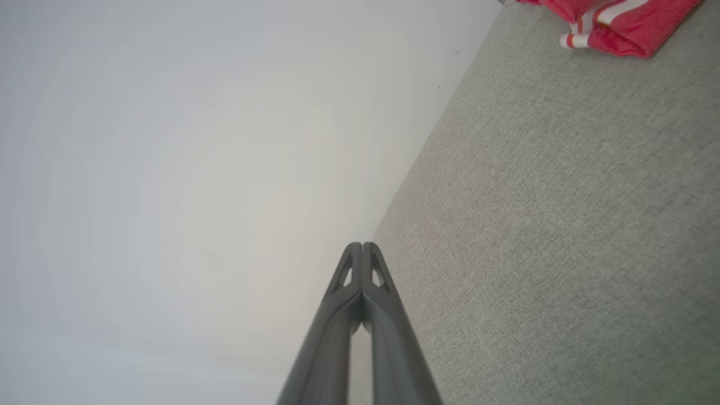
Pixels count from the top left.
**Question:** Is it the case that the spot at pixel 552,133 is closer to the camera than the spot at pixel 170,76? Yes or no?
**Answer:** yes

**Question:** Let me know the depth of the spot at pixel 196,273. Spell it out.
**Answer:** twenty-seven inches

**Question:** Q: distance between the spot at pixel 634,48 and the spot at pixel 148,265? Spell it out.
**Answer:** thirty-four inches

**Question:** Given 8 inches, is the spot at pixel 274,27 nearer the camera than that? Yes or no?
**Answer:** no

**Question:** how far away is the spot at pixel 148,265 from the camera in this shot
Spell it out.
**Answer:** twenty-five inches

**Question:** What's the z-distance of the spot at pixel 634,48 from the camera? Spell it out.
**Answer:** five inches

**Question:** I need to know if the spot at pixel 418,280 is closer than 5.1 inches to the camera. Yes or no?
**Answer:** no

